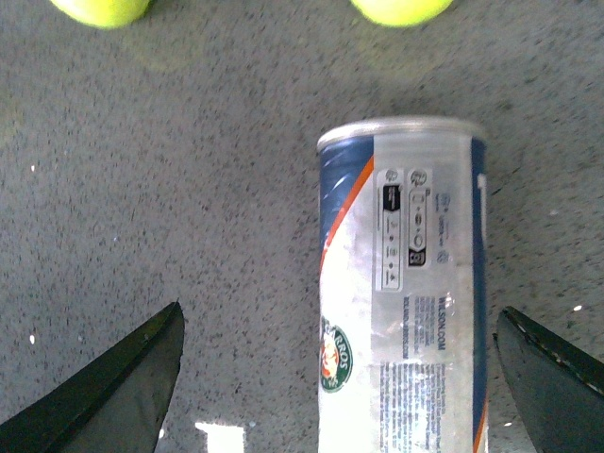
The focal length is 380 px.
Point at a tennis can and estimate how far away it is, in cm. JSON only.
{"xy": [403, 202], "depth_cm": 14.1}
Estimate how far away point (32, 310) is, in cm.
28.0
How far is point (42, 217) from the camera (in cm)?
28.1
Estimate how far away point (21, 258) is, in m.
0.286
